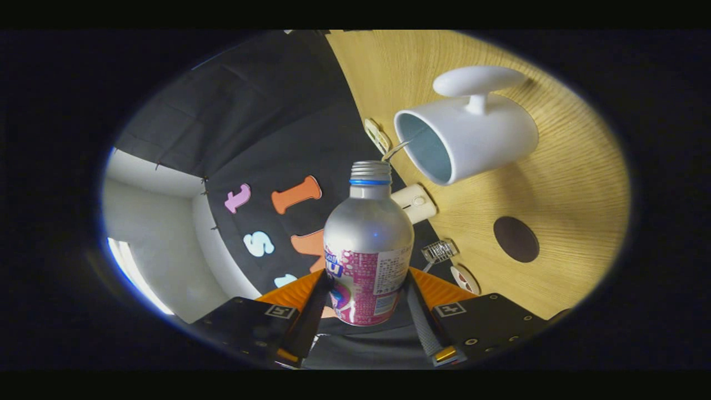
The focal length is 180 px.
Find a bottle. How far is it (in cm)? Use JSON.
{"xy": [369, 234], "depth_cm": 10.1}
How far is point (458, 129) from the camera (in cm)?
8.2
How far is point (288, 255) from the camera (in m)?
0.947
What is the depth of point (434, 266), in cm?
85.6
